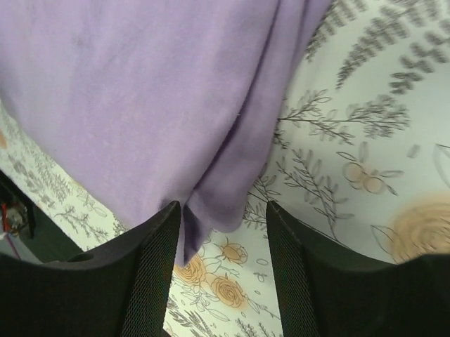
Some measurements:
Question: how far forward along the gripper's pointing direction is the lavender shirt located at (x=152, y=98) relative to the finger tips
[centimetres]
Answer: 4.2cm or so.

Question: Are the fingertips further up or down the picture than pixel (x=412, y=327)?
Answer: In the picture, the fingertips appear further up.

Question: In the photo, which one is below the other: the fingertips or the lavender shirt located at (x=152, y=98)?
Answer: In the photo, the fingertips are below the lavender shirt located at (x=152, y=98).

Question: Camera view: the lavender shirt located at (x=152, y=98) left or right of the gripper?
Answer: Confirmed: left.

